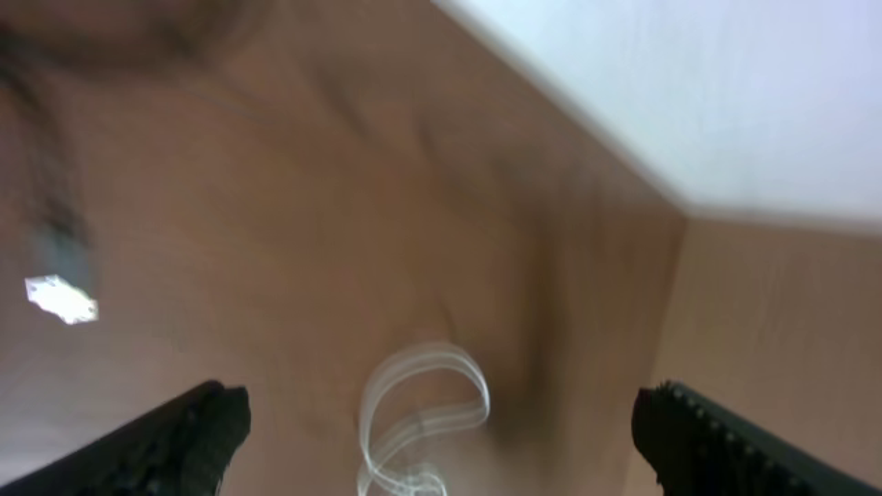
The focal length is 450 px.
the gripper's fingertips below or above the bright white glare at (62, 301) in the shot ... below
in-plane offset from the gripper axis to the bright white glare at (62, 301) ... 184 mm left, then 45 mm down
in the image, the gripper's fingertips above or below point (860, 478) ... above
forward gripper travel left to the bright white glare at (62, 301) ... 110 mm
